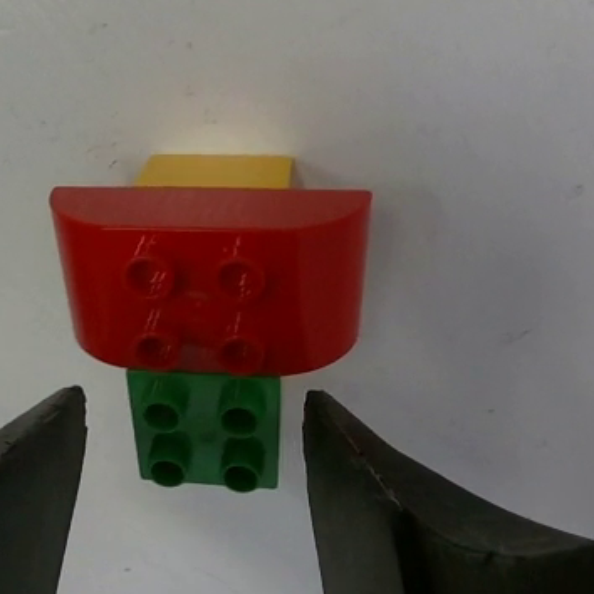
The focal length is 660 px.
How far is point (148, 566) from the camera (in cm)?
22.9
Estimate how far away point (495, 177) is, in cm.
14.0
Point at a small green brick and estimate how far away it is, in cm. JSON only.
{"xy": [207, 427], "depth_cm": 14.0}
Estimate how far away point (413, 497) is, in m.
0.086
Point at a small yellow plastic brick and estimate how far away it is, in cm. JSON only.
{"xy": [165, 170], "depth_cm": 14.3}
